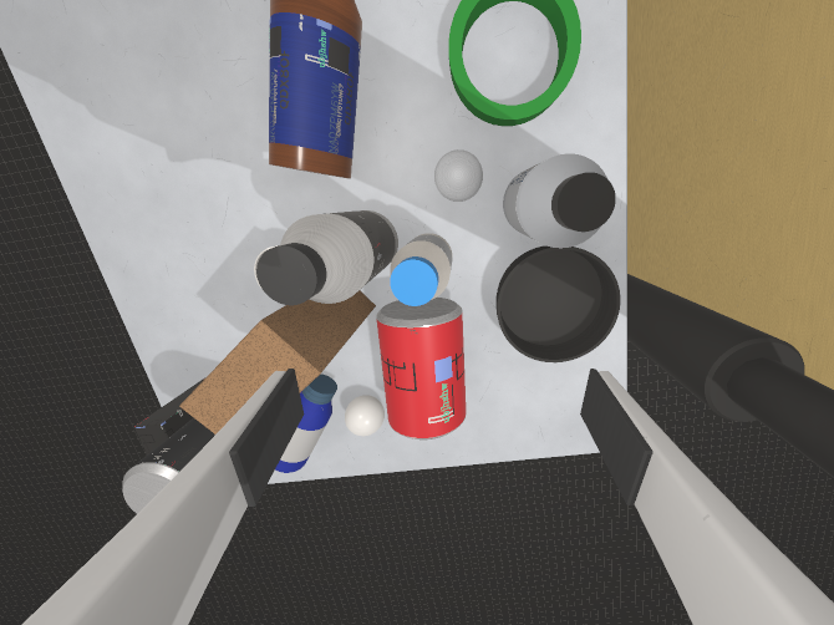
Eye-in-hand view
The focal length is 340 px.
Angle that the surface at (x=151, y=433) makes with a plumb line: 90°
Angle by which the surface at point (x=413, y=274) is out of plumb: 90°
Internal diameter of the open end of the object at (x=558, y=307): 9.9 cm
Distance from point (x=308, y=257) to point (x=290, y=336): 6.2 cm
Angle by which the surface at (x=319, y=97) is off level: 28°
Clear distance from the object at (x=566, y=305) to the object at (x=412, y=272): 4.6 cm
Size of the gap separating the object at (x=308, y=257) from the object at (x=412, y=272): 0.8 cm
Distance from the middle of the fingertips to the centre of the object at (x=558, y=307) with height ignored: 9.6 cm
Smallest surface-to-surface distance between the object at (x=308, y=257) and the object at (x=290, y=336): 1.2 cm
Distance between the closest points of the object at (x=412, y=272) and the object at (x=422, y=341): 1.6 cm
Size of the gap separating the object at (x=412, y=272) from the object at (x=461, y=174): 3.2 cm
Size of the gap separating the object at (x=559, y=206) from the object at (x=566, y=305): 0.8 cm
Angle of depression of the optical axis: 70°
